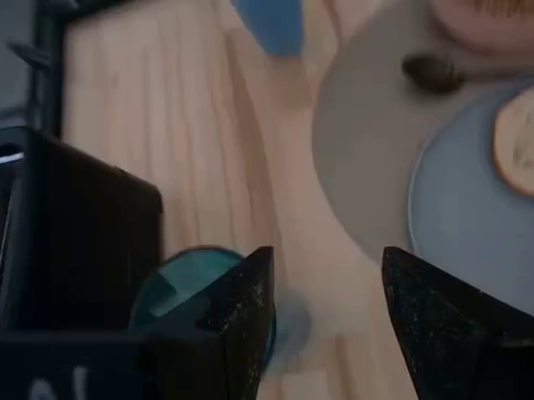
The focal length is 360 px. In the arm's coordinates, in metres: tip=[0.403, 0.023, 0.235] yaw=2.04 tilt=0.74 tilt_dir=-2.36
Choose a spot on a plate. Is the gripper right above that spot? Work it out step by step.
Plate: pixel (520, 245)
Where the gripper would land: (384, 309)
Offset right in the image ≈ 0.119 m
Offset up in the image ≈ 0.052 m
Image right, in the arm's axes = (cos(yaw), sin(yaw)) = (cos(2.04), sin(2.04)) = (-0.452, 0.892)
Image up, in the arm's axes = (-sin(yaw), cos(yaw)) = (-0.892, -0.452)
Move = offset right · image right + offset up · image up = 0.119 · (-0.452, 0.892) + 0.052 · (-0.892, -0.452) = (-0.100, 0.083) m
Goal = tip + move = (0.403, 0.023) + (-0.100, 0.083) = (0.303, 0.106) m
Distance to move = √((-0.100)² + 0.083²) = 0.130 m
Lined up (within 0.02 m)? 0.130 ≥ 0.02, so no
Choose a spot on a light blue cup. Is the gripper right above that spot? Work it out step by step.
Light blue cup: pixel (273, 20)
Where the gripper would land: (384, 309)
Offset right in the image ≈ -0.080 m
Offset up in the image ≈ 0.269 m
Image right, in the arm's axes = (cos(yaw), sin(yaw)) = (cos(2.04), sin(2.04)) = (-0.452, 0.892)
Image up, in the arm's axes = (-sin(yaw), cos(yaw)) = (-0.892, -0.452)
Move = offset right · image right + offset up · image up = -0.080 · (-0.452, 0.892) + 0.269 · (-0.892, -0.452) = (-0.204, -0.193) m
Goal = tip + move = (0.403, 0.023) + (-0.204, -0.193) = (0.199, -0.170) m
Distance to move = √((-0.204)² + (-0.193)²) = 0.281 m
Lined up (within 0.02 m)? 0.281 ≥ 0.02, so no
